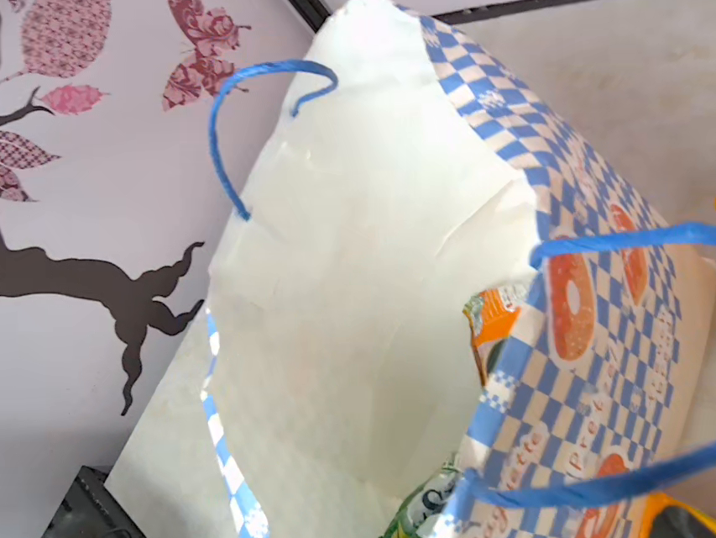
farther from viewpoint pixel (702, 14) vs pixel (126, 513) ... Pixel (126, 513)
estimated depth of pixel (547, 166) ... 222 millimeters
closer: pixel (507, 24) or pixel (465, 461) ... Pixel (465, 461)
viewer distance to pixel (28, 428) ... 755 millimeters
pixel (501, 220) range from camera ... 508 millimeters
